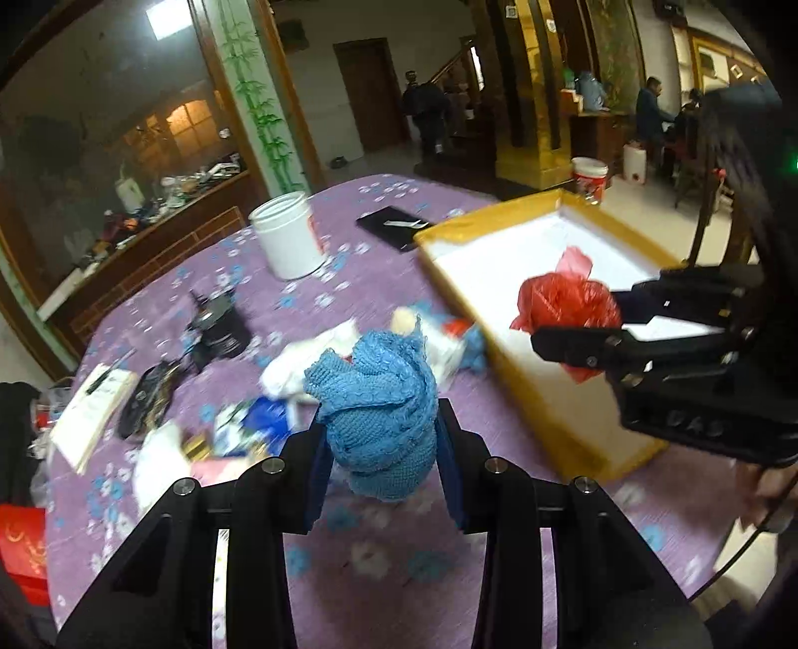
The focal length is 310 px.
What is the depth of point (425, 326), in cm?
22.8
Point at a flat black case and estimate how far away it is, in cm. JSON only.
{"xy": [393, 227], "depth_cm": 45.6}
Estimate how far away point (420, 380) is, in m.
0.10
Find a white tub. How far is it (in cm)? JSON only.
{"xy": [288, 234], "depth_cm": 37.9}
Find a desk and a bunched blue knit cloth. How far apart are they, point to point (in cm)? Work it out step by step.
Desk: pixel (378, 558), depth ≈ 15.0 cm
Bunched blue knit cloth: pixel (378, 414), depth ≈ 9.3 cm
Gap across the image ≈ 11.5 cm
Depth gap = 15.0 - 9.3 = 5.7 cm
Straight-line distance = √(gap across the image² + depth gap²) = √(11.5² + 5.7²) = 12.8 cm
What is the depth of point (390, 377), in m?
0.10
